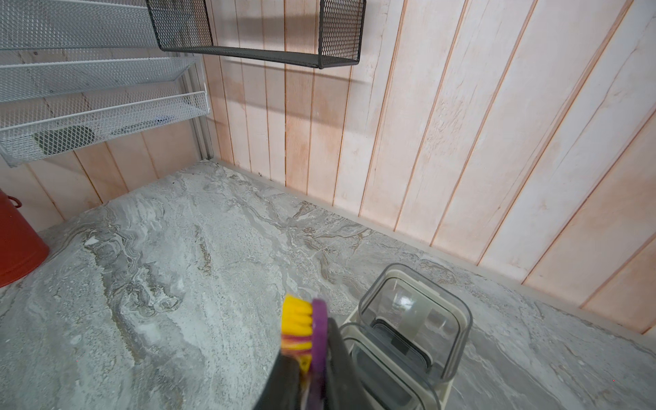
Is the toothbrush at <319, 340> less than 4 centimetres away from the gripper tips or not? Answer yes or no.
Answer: yes
